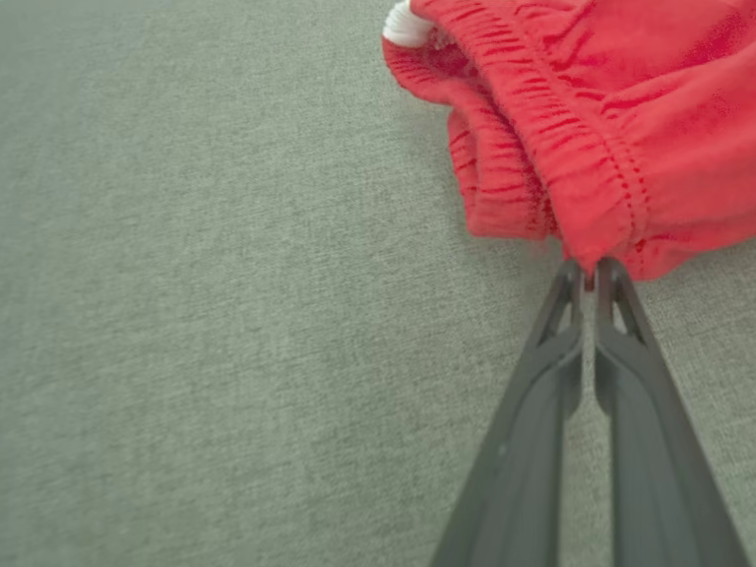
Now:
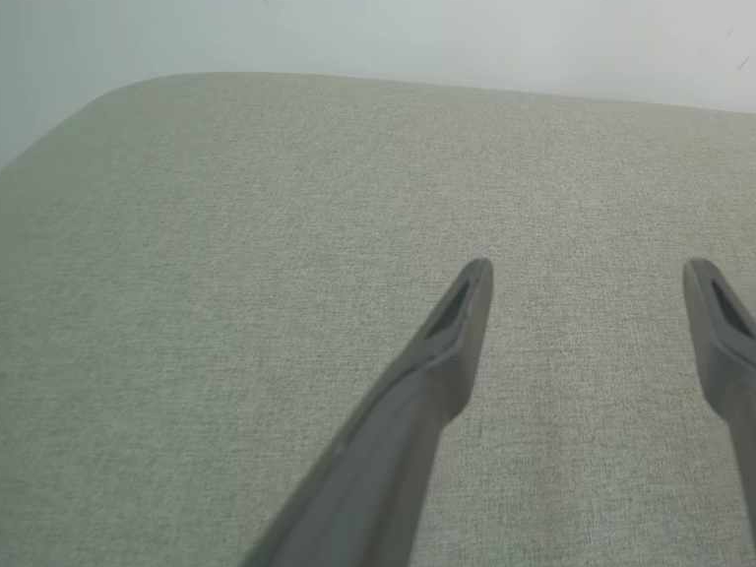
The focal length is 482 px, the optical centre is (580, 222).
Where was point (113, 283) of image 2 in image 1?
out of view
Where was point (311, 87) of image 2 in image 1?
[53, 9]
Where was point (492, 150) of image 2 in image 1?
[356, 56]
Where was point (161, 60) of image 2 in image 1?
out of view
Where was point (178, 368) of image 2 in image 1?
out of view
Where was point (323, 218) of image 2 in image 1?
[63, 268]
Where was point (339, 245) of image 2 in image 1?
[96, 321]
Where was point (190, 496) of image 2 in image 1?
out of view
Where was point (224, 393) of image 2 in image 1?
out of view
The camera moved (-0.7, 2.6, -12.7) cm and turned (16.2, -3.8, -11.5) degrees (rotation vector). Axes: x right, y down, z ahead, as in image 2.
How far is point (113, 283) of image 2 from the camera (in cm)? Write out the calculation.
Same point in image 1: out of view, so can't triangulate
Estimated depth ~ 22.6 cm
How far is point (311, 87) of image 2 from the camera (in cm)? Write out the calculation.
Same point in image 1: (53, 9)
Lens distortion: too large to triangulate
Estimated depth ~ 40.0 cm
